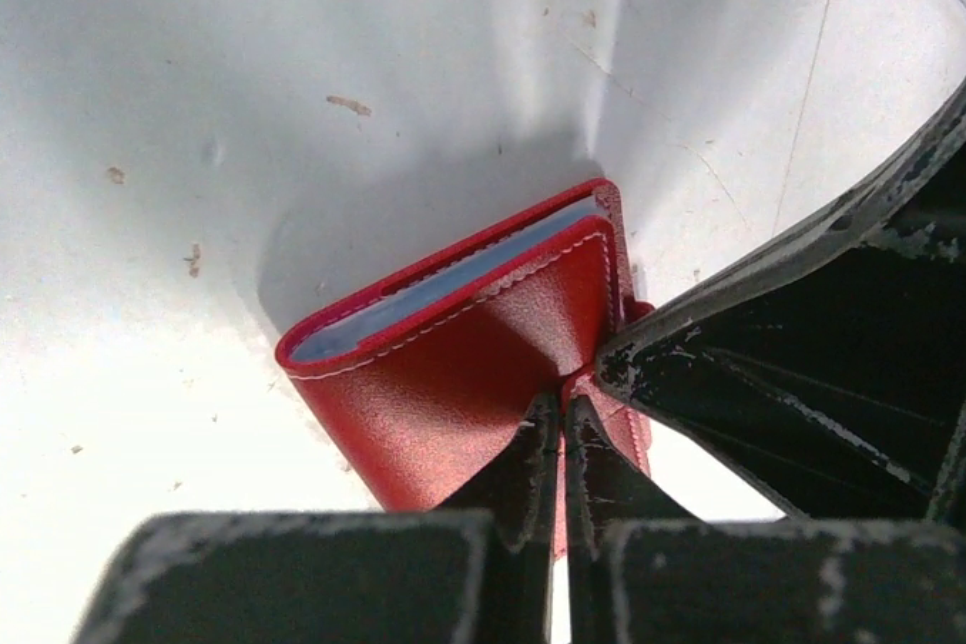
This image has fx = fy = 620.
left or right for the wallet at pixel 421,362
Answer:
Left, I think.
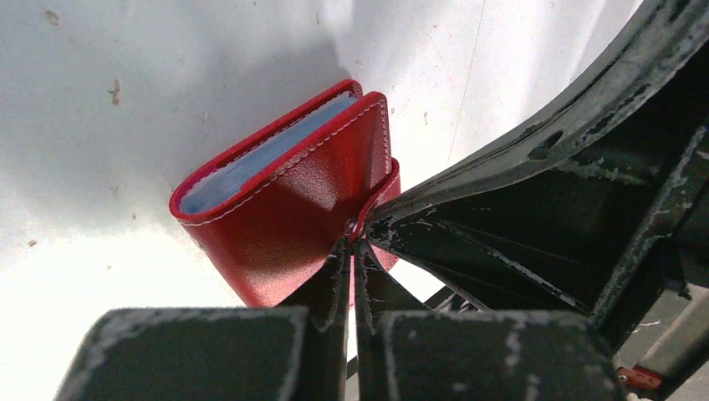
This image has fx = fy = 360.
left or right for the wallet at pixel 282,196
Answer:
Left, I think.
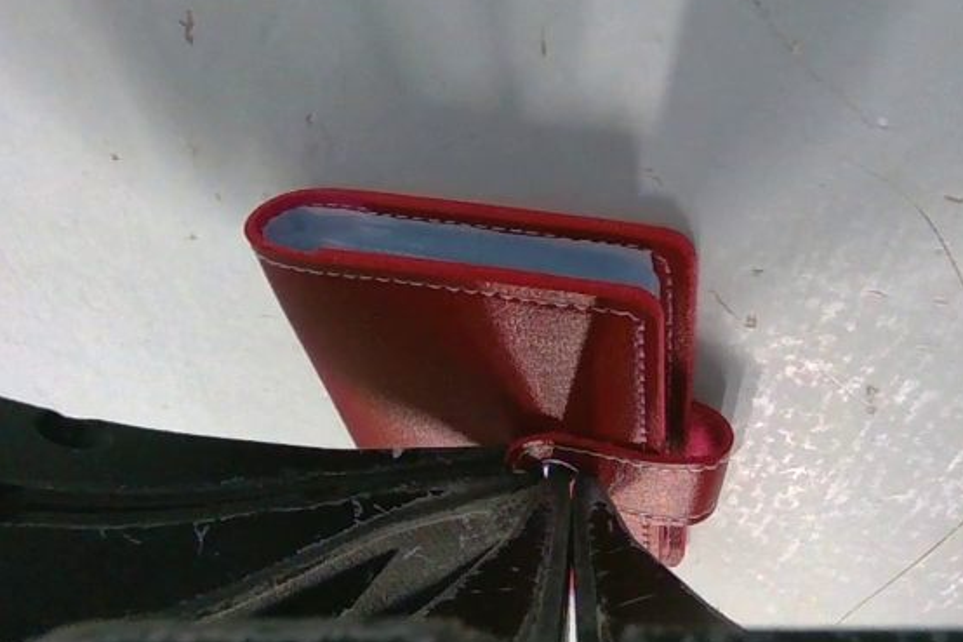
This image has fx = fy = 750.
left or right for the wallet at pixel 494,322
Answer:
Left, I think.
